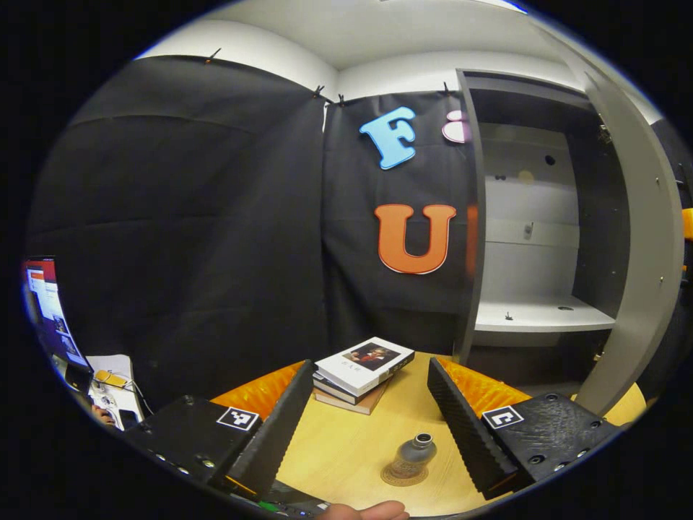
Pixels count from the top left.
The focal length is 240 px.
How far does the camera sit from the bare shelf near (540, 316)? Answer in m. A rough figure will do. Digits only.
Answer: 0.32
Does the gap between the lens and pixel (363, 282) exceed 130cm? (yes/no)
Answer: no
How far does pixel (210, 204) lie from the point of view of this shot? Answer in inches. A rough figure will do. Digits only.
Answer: 25
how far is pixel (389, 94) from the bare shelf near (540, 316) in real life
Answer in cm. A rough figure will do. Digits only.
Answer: 118
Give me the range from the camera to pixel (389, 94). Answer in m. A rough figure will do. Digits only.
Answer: 0.83
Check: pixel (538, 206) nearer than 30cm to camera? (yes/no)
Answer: no
